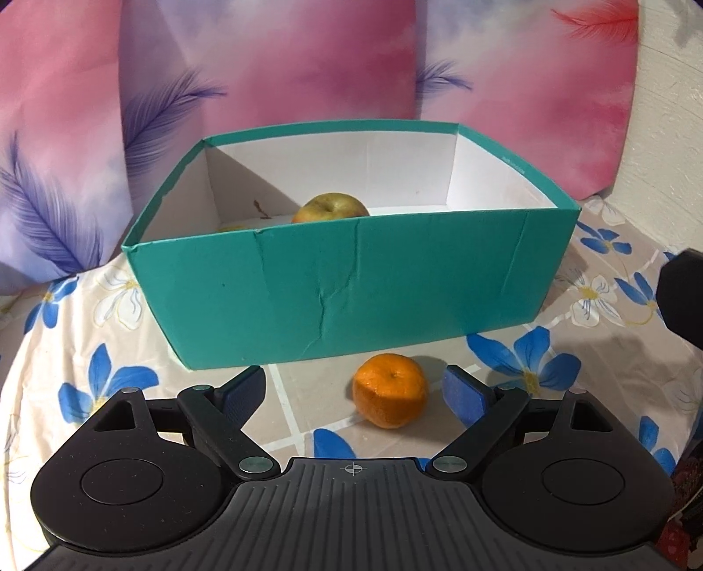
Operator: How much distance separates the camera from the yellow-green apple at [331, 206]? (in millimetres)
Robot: It's roughly 267 millimetres from the lens.
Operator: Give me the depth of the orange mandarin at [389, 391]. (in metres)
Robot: Approximately 0.170 metres.
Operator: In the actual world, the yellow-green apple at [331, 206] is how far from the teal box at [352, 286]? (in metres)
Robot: Roughly 0.112 metres.
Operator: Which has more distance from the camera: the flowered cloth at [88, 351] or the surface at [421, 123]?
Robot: The surface at [421, 123] lies farther out.
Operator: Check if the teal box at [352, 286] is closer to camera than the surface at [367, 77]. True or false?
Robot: True.
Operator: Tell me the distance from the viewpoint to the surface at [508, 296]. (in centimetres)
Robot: Looks like 21.4 centimetres.
